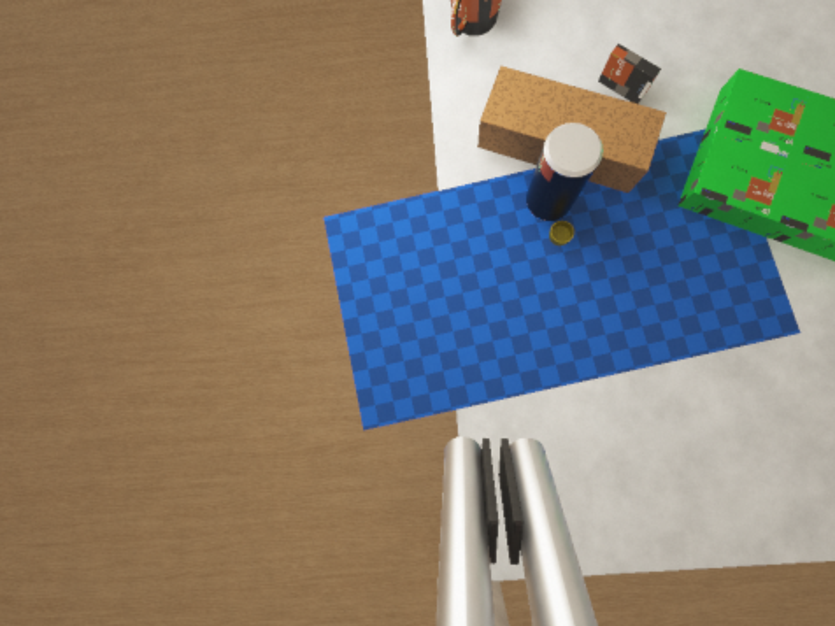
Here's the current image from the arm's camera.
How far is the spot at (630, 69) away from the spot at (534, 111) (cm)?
roughly 15.4 centimeters
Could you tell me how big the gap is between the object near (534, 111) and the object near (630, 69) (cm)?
roughly 5.0 centimeters
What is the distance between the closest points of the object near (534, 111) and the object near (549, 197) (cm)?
roughly 1.3 centimeters
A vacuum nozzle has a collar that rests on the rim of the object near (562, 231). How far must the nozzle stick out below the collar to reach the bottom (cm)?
roughly 1.1 centimeters
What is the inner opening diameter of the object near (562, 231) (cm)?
roughly 2.9 centimeters
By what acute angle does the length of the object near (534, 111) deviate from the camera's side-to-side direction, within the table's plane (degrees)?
roughly 20°
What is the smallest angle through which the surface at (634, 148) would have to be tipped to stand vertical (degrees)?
roughly 90°
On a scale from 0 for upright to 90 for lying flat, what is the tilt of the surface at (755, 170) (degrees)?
roughly 90°
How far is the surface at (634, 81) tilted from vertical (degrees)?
roughly 0°
